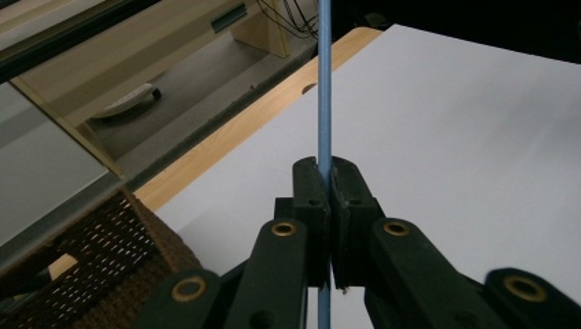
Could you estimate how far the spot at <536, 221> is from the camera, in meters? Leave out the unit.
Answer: 0.33
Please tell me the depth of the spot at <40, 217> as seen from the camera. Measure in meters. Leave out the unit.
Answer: 1.28
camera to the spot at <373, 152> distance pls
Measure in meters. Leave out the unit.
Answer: 0.44
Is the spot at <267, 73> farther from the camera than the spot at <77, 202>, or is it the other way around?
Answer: spot at <267, 73>
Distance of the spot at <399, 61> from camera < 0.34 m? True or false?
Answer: false
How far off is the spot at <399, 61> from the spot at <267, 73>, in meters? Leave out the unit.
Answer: 1.25
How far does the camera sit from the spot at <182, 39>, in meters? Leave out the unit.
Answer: 1.37
